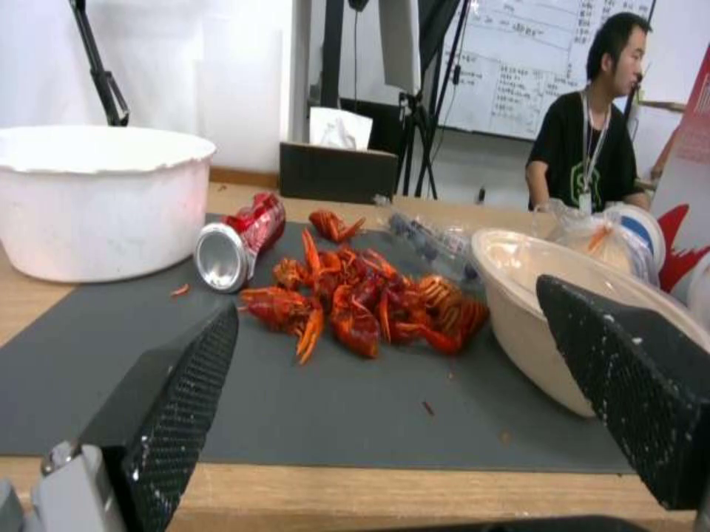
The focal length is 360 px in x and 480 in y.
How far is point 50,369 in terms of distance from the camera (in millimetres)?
252

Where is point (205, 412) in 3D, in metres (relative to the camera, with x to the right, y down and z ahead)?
(-0.039, 0.028, 0.095)

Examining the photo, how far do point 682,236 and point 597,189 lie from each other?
151.6 centimetres

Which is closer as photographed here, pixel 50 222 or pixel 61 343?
pixel 61 343

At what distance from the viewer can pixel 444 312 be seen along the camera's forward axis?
35.3 cm

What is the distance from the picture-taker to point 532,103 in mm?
2505

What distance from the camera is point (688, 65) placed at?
8.403 ft

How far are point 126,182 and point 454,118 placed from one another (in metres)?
2.452

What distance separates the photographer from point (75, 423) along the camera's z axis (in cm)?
21.9

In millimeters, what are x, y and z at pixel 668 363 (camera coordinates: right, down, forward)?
(66, 15, 76)

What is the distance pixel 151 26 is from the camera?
0.696 metres

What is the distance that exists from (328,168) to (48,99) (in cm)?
56.7

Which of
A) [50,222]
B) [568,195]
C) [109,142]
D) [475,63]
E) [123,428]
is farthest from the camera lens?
[475,63]

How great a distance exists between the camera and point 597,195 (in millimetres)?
1786

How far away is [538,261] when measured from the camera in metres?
0.379

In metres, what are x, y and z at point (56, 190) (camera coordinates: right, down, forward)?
(-0.255, -0.051, 0.305)

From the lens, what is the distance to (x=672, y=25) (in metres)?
2.473

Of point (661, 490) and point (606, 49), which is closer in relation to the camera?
point (661, 490)

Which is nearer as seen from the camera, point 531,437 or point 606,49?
point 531,437

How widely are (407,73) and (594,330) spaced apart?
1315 mm

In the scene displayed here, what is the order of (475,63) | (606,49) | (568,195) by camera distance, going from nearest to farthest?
1. (606,49)
2. (568,195)
3. (475,63)

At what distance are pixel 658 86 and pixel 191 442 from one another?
11.466ft

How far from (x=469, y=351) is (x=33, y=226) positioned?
40.4 cm
